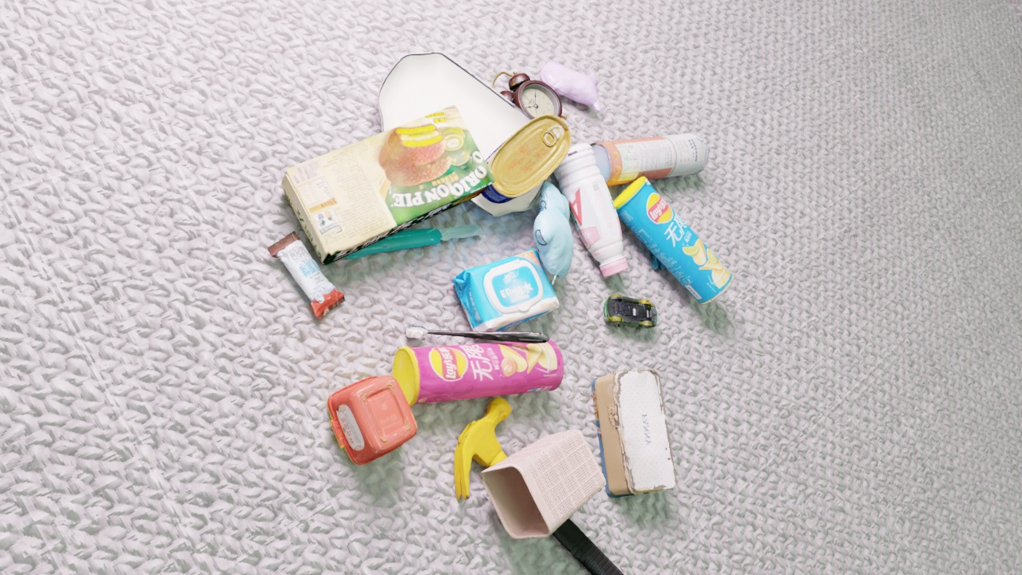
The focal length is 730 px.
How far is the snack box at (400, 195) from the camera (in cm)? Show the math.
Edges: (298, 221), (473, 140)
Actual span across the line of sight ≈ 23.9 cm
Apparent span = sqrt((473 - 298)^2 + (221 - 140)^2) = 193 px
Distance = focal length * actual span / apparent span = 730 * 23.9 / 193 = 90.4 cm
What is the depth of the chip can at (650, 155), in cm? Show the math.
Edges: (597, 164), (708, 152)
Actual span across the line of sight ≈ 17.8 cm
Apparent span = sqrt((708 - 597)^2 + (164 - 152)^2) = 112 px
Distance = focal length * actual span / apparent span = 730 * 17.8 / 112 = 116.0 cm
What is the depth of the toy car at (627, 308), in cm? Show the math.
Edges: (604, 308), (657, 313)
Actual span across the line of sight ≈ 7.9 cm
Apparent span = sqrt((657 - 604)^2 + (313 - 308)^2) = 53 px
Distance = focal length * actual span / apparent span = 730 * 7.9 / 53 = 108.8 cm
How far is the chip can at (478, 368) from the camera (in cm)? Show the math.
Edges: (392, 375), (563, 367)
Actual span across the line of sight ≈ 21.4 cm
Apparent span = sqrt((563 - 392)^2 + (375 - 367)^2) = 171 px
Distance = focal length * actual span / apparent span = 730 * 21.4 / 171 = 91.4 cm
